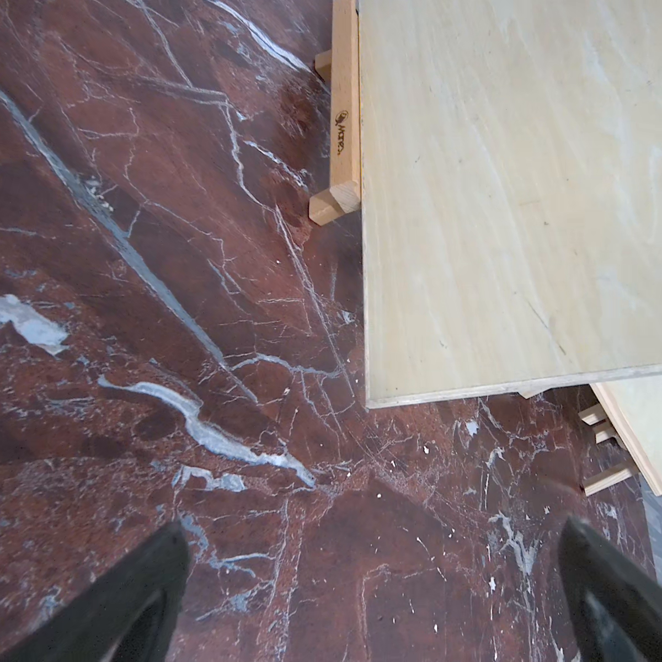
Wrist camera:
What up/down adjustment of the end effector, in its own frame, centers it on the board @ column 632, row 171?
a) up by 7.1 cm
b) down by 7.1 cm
a
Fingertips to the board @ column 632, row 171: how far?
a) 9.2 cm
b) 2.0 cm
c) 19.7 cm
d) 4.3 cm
c
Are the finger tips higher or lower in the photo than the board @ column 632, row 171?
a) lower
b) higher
a
